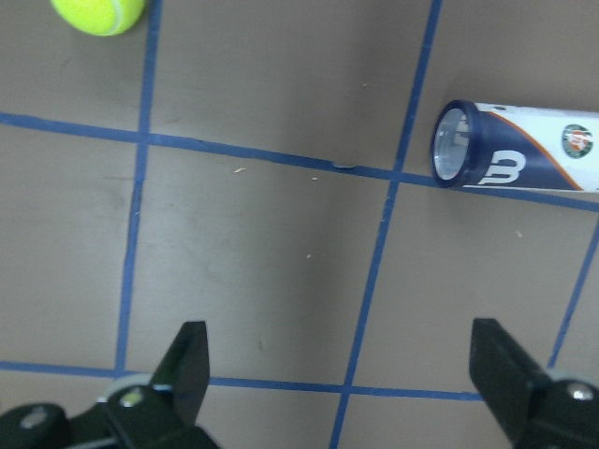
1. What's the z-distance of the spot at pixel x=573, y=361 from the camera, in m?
0.517 m
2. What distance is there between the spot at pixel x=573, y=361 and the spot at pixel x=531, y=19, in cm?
38.7 cm
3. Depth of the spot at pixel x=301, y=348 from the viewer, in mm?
464 mm
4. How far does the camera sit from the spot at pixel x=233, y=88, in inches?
15.4 in
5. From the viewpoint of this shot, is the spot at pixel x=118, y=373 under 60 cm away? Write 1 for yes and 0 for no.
1
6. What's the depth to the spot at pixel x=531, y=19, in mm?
409 mm
